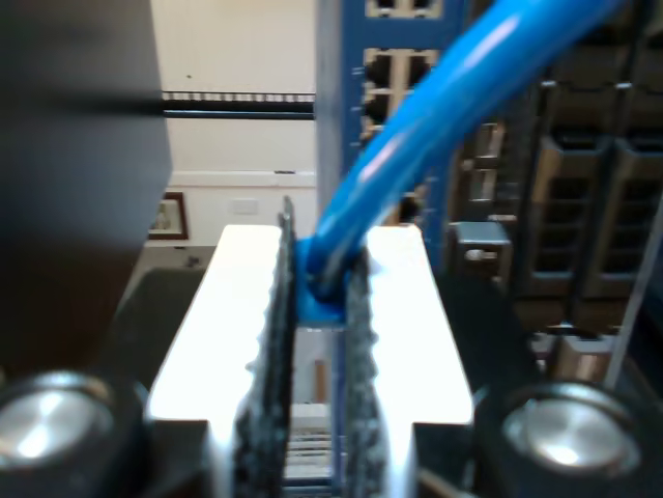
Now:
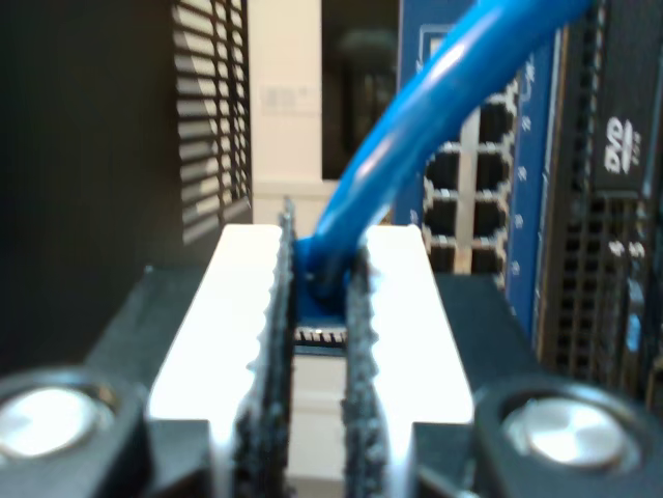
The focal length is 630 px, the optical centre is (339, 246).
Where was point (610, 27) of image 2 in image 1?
out of view
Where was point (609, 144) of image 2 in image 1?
out of view
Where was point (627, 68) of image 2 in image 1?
out of view
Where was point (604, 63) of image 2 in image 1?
out of view
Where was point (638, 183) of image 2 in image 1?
out of view
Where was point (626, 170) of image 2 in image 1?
out of view
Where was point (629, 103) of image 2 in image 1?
out of view
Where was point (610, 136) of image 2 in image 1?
out of view
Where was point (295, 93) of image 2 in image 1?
out of view
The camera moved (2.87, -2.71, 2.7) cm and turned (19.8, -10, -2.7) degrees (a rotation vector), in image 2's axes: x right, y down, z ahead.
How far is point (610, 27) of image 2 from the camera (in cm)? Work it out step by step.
Match in image 1: out of view, so can't triangulate
Depth by eye ≈ 17.4 cm
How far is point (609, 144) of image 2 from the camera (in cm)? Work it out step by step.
Match in image 1: out of view, so can't triangulate
Depth by eye ≈ 18.3 cm
